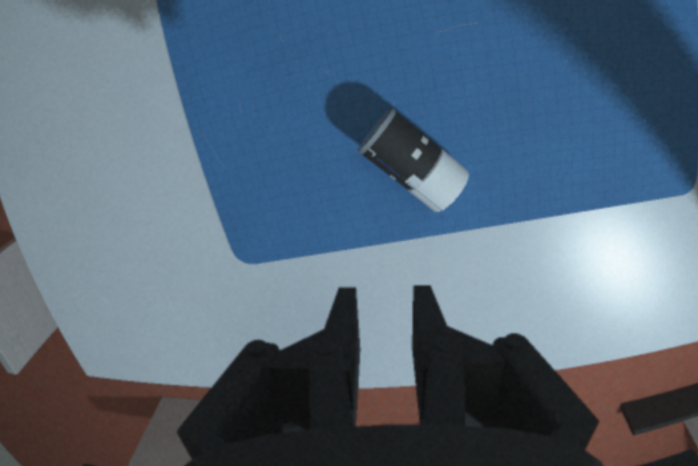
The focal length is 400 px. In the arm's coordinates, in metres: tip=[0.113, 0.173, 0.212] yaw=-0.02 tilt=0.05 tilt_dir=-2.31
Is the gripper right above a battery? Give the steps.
Battery: at (414, 161)
Going straight down, the gripper lands at: (389, 173)
Offset right in the image ≈ 0.014 m
Offset up in the image ≈ 0.009 m
Image right, in the arm's axes = (cos(yaw), sin(yaw)) = (cos(-0.02), sin(-0.02)) = (1.000, -0.020)
Image up, in the arm's axes = (-sin(yaw), cos(yaw)) = (0.020, 1.000)
Move = offset right × image right + offset up × image up = 0.014 × (1.000, -0.020) + 0.009 × (0.020, 1.000) = (0.014, 0.009) m
New position = tip + move = (0.113, 0.173) + (0.014, 0.009) = (0.127, 0.182) m
Length of the move = √(0.014² + 0.009²) = 0.017 m
Lined up (within 0.02 m)? 0.017 < 0.02, so yes
